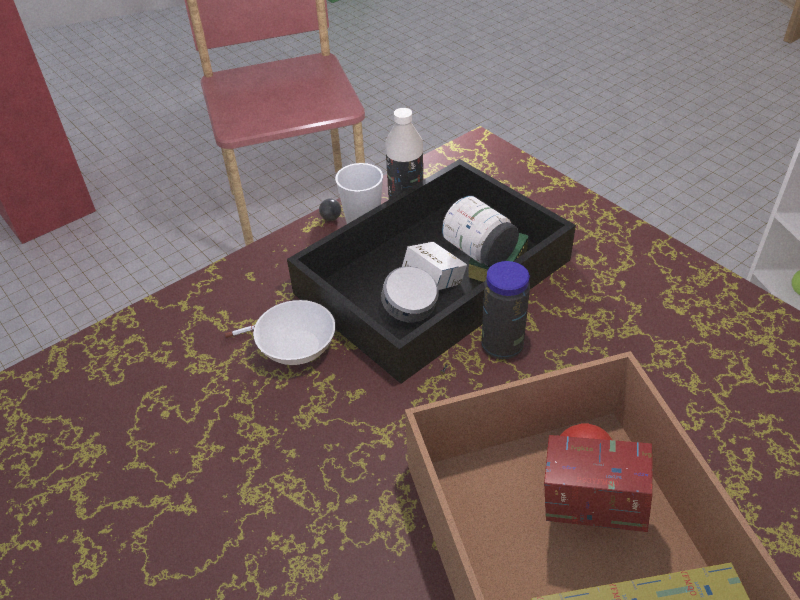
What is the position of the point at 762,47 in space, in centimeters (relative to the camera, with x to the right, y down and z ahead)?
(157.3, -109.6, 340.3)

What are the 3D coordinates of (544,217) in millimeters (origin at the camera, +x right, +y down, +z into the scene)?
(236, -135, 1278)

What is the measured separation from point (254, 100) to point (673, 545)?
1838mm

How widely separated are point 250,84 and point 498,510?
1.81 m

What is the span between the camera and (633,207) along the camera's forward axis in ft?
8.70

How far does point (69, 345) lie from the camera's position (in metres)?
1.21

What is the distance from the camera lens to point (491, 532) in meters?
0.95

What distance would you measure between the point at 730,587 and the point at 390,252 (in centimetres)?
76.0

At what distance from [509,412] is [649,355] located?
0.911ft

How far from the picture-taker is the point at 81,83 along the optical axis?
3397mm

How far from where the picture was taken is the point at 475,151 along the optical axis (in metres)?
1.54

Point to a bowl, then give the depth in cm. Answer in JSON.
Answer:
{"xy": [294, 332], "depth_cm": 120.1}

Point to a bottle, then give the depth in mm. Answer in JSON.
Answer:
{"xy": [403, 154], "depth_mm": 1317}

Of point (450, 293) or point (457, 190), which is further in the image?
point (457, 190)

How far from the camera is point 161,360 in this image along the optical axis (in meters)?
1.18

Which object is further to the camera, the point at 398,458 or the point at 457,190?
the point at 457,190

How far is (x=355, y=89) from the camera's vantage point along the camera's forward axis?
3276mm

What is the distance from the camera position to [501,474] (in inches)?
39.80

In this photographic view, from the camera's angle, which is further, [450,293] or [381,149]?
[381,149]
